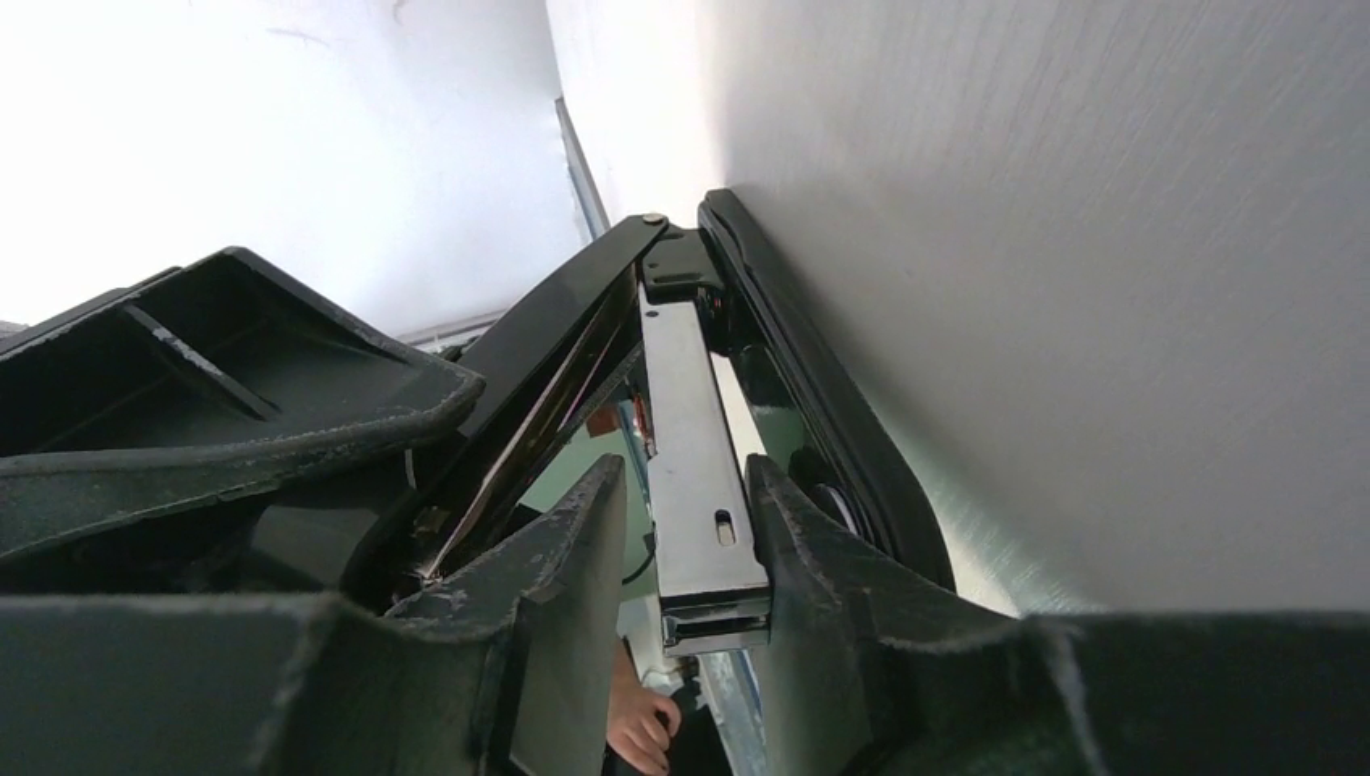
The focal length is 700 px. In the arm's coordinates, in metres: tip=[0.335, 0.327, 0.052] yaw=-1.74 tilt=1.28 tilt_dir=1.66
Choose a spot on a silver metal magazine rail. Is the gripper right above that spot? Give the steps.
Silver metal magazine rail: pixel (698, 469)
Going straight down, the gripper lands at: (786, 437)
Error right in the picture ≈ 0.008 m, ignoring height (the point only appears left of the landing spot because of the viewpoint)
Error up in the picture ≈ 0.021 m, ignoring height (the point only appears below the landing spot because of the viewpoint)
Picture right, in the arm's axes = (cos(yaw), sin(yaw)) = (cos(-1.74), sin(-1.74)) = (-0.168, -0.986)
Picture up, in the arm's axes = (-sin(yaw), cos(yaw)) = (0.986, -0.168)
Move = error right × picture right + error up × picture up = 0.008 × (-0.168, -0.986) + 0.021 × (0.986, -0.168) = (0.019, -0.011) m
Goal = tip + move = (0.335, 0.327) + (0.019, -0.011) = (0.354, 0.316) m
Distance to move = √(0.019² + (-0.011)²) = 0.022 m
Lined up (within 0.02 m)? 0.022 ≥ 0.02, so no
